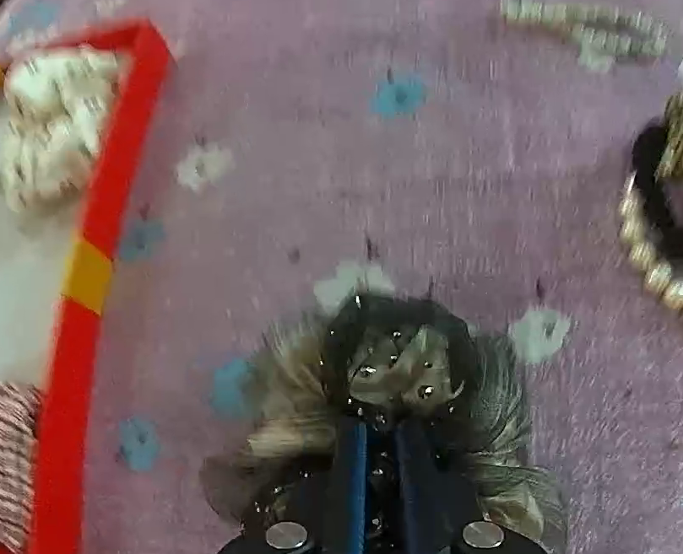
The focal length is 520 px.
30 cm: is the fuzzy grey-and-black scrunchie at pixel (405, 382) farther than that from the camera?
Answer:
No.
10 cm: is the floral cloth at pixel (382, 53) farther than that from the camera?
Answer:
Yes.
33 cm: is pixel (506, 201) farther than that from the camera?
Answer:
No.
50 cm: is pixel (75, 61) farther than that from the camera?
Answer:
No.
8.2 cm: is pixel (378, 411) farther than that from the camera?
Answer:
Yes.
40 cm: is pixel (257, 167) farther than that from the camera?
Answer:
No.
